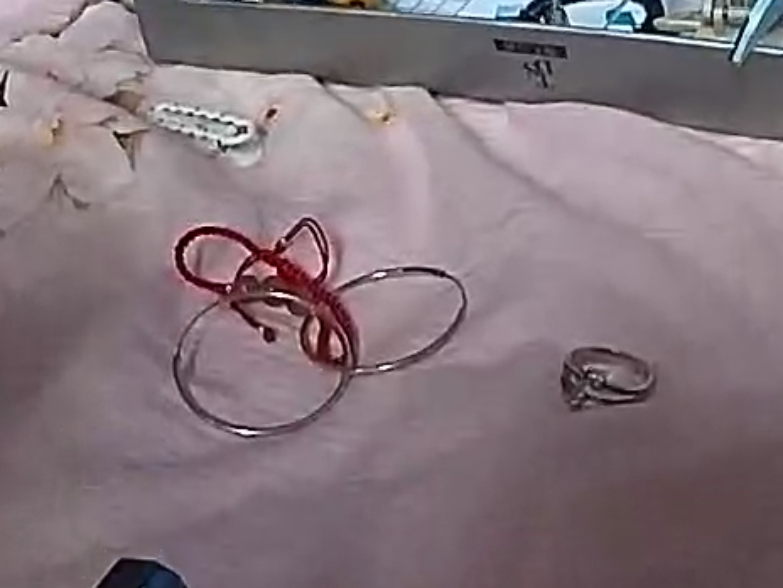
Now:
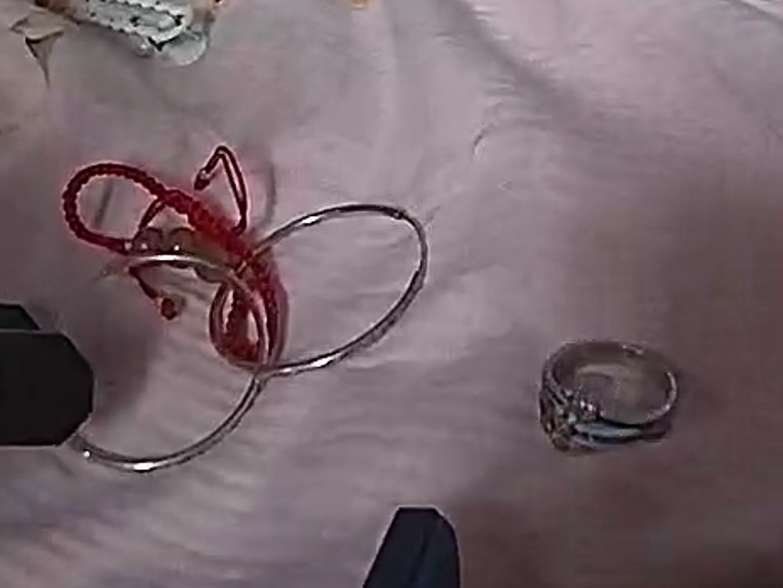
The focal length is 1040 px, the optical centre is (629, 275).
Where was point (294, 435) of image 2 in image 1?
[379, 411]
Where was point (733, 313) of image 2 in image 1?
[687, 328]
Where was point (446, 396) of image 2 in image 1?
[493, 381]
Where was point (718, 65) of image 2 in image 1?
[669, 175]
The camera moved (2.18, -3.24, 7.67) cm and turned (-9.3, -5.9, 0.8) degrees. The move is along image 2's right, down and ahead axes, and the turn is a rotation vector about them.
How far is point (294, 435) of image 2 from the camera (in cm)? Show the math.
Same point in image 1: (379, 411)
Lens distortion: too large to triangulate
Estimated depth ≈ 15.8 cm
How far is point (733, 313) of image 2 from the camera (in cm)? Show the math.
Same point in image 1: (687, 328)
Lens distortion: small
With the camera's turn undone = (687, 328) rotated by (9.3, 5.9, -0.8) degrees = (796, 157)
Parallax in y = 157 - 313 = -156 px
Pixels from centre = 157 - 275 = -118 px
Depth = (focal length × move down - pixels from centre × move ahead) / parallax = (1040 × (-3.24) - (-118) × 7.67) / (-156) = (-3369.6 - (-905.06)) / (-156) = -2464.54 / (-156) = 15.8 cm
